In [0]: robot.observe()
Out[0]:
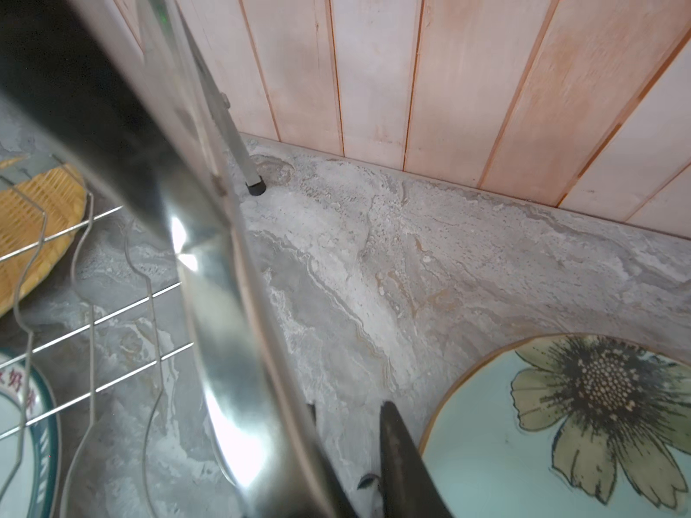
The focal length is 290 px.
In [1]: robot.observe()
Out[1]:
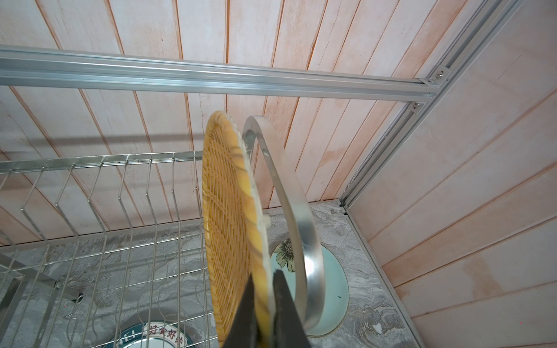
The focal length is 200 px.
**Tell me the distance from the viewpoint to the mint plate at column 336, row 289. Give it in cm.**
46.6 centimeters.

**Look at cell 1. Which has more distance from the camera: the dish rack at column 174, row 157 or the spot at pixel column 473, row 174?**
The spot at pixel column 473, row 174.

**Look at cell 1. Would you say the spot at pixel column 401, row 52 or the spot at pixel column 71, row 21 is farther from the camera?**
The spot at pixel column 401, row 52.

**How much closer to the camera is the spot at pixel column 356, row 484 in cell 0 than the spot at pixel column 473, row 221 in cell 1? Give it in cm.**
22.1 centimeters.

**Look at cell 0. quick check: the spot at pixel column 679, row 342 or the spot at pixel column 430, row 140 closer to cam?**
The spot at pixel column 679, row 342.

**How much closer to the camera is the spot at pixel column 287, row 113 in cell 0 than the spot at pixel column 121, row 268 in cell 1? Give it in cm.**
14.2 centimeters.

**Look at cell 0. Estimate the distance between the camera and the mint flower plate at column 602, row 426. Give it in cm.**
15.4 centimeters.

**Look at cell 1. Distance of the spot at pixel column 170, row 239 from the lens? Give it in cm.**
48.3 centimeters.

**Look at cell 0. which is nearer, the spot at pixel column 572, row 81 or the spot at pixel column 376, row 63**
The spot at pixel column 572, row 81.

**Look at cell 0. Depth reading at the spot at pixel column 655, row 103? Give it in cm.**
17.1 centimeters.

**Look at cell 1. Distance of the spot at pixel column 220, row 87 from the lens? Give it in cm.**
28.3 centimeters.

